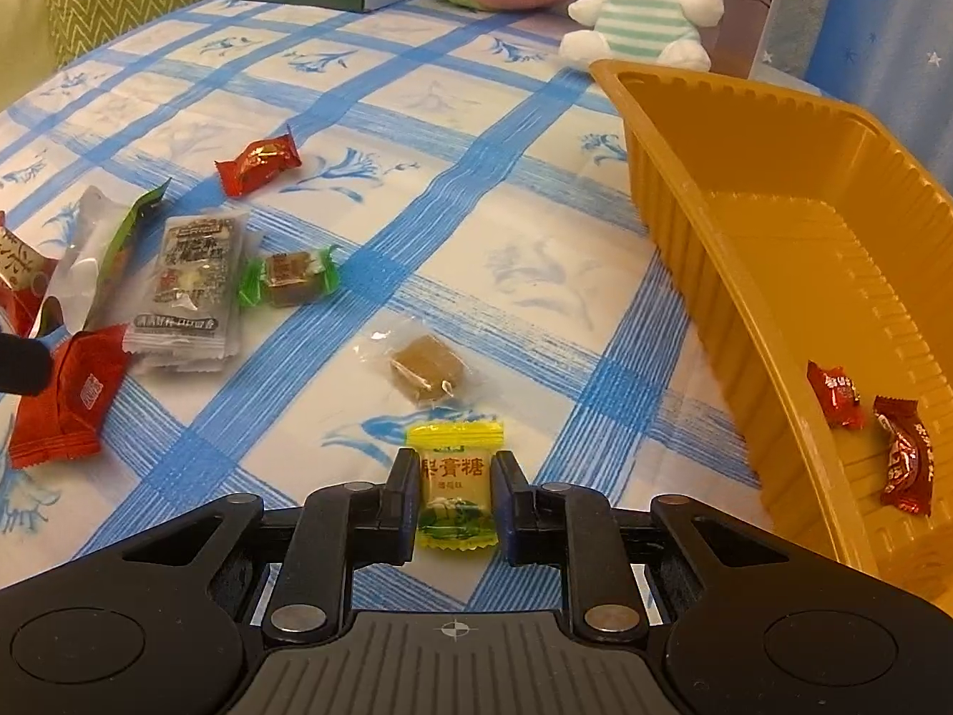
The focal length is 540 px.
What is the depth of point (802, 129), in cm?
25.7
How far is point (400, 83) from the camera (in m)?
0.347
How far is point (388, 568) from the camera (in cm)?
15.0
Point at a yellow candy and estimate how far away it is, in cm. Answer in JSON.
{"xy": [456, 496], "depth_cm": 13.6}
